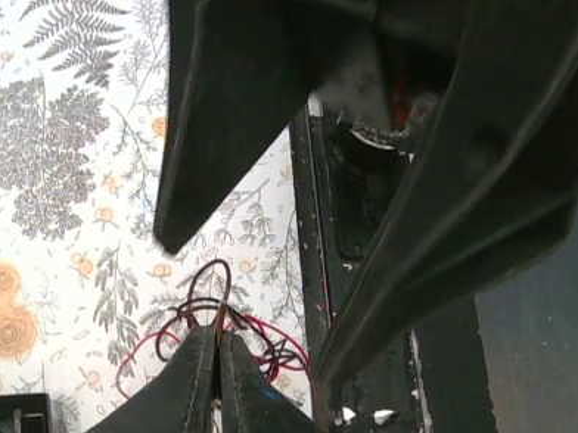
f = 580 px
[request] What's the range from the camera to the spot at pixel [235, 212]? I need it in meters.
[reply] Maybe 0.485 m.
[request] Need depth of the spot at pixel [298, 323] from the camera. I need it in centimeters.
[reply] 45.9 cm, roughly.
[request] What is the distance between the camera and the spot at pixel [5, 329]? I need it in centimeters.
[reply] Depth: 42.6 cm.
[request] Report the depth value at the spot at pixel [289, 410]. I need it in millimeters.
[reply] Estimated at 90 mm.
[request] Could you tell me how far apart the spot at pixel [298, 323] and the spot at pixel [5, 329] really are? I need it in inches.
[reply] About 9.1 in, straight-line.
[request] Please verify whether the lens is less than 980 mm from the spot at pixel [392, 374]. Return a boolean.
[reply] True
